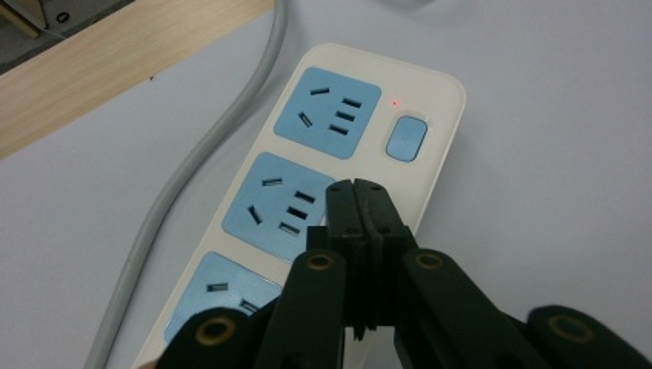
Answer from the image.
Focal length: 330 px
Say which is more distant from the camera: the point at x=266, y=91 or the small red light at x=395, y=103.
the point at x=266, y=91

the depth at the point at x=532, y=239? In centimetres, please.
13.5cm

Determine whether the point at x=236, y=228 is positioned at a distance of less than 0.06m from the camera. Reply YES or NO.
NO

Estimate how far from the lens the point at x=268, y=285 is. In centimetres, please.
11.4cm

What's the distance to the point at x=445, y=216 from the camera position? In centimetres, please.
14.3cm

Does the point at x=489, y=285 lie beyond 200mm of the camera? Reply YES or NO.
NO

